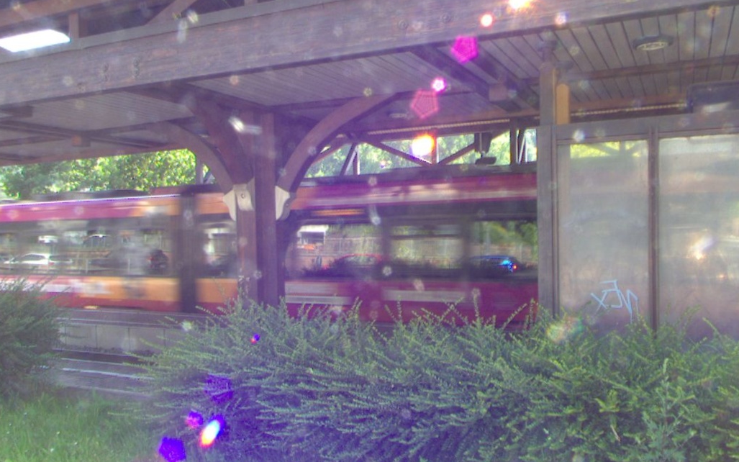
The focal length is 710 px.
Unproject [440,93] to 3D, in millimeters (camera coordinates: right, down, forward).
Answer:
(654, -1230, 6706)

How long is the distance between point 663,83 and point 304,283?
10.7 m

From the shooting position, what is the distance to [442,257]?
1720cm

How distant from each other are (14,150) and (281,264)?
4.85 metres

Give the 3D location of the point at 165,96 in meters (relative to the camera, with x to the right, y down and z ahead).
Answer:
(-1.77, -1.12, 6.02)

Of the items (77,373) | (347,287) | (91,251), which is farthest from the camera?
(91,251)

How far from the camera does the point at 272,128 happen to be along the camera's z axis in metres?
7.09

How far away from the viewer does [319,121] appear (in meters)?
7.92

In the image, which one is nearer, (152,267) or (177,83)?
(177,83)

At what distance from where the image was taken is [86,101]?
6.33 meters

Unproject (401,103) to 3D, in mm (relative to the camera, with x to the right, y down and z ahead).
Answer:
(298, -1193, 6950)

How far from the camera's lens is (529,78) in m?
5.89

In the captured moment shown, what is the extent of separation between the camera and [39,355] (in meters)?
6.08

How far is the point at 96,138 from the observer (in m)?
8.28

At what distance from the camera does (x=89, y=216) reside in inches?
753

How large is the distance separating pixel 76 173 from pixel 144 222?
63.6ft

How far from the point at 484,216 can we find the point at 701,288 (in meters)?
4.01

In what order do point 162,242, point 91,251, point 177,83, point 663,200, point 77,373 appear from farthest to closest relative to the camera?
point 91,251 > point 162,242 > point 77,373 > point 177,83 > point 663,200

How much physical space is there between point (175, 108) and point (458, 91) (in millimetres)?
2754

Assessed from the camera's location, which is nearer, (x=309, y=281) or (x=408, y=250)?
(x=408, y=250)

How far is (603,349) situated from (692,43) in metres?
2.24

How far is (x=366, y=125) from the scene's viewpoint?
8.05 m
